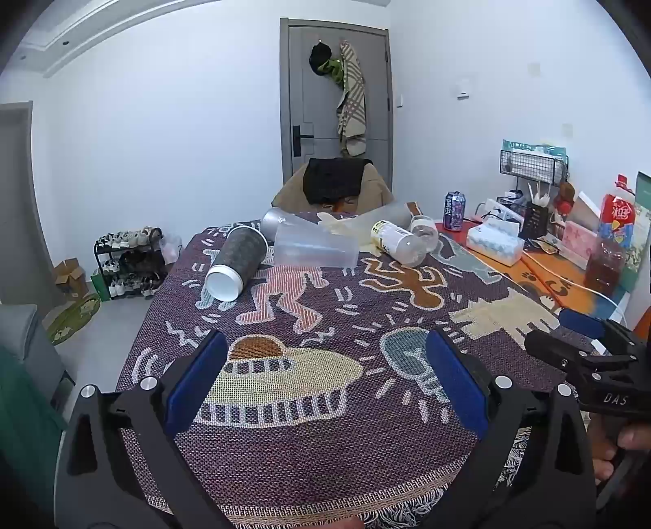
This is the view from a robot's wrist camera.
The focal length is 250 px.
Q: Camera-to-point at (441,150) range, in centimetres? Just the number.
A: 131
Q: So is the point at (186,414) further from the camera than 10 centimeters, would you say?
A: No
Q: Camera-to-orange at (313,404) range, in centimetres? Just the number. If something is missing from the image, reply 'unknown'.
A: unknown
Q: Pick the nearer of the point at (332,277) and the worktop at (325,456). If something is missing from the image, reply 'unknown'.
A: worktop at (325,456)
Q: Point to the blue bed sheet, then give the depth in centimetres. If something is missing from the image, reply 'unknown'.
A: unknown
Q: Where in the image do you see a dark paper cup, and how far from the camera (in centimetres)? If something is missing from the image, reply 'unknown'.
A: (236,263), 38 centimeters
